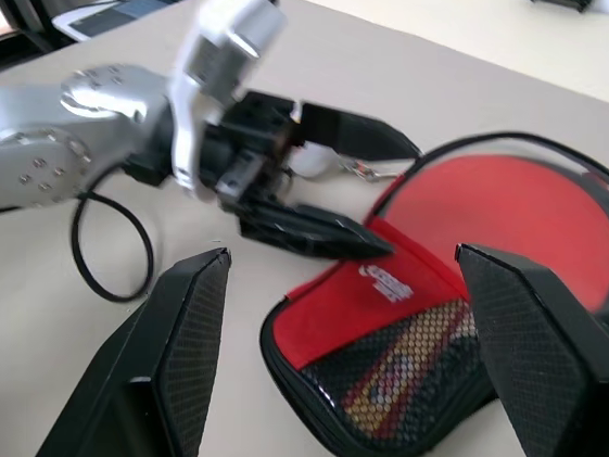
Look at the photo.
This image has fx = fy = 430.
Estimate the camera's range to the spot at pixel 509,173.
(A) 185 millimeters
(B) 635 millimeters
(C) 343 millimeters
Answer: C
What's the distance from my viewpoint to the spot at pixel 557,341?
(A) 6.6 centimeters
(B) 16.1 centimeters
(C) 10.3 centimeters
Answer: A
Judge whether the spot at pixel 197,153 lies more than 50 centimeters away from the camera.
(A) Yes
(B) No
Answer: B
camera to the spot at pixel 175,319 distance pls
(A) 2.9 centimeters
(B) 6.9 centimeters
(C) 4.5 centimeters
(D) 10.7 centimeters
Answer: B
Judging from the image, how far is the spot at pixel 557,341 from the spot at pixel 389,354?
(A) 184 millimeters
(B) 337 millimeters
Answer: A
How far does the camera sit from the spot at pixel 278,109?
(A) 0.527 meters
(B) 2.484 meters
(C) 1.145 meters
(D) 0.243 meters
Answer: D
